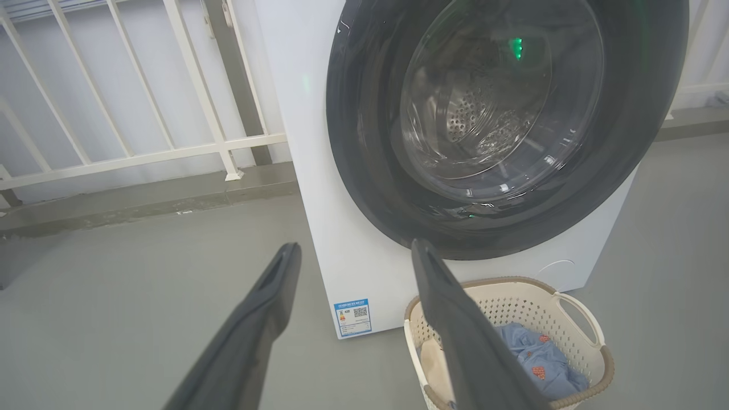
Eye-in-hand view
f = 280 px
Find the depth of point <324, 249>. Answer in mm.
446
Depth-wise, point <562, 113> or point <325, 93>: which comes first?
point <325, 93>
Point <364, 333> and point <562, 113>: distance in mm?
526
At what distance from the camera does point <70, 332> appear in mm?
664
